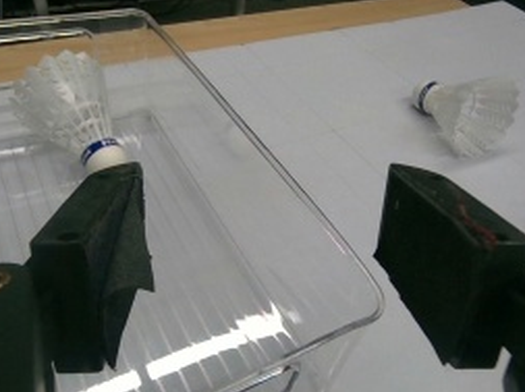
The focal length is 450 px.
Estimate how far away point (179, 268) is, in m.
0.252
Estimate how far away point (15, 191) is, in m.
0.278
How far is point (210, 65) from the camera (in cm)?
40.9
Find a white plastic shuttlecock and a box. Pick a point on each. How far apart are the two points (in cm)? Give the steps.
White plastic shuttlecock: at (472, 106), depth ≈ 33.8 cm
Box: at (252, 316), depth ≈ 23.7 cm
Offset in the image plane ≈ 21.8 cm
Depth offset = 33.8 − 23.7 = 10.1 cm
Straight-line distance = √(offset in the image plane² + depth offset²) = √(21.8² + 10.1²) = 24.0 cm
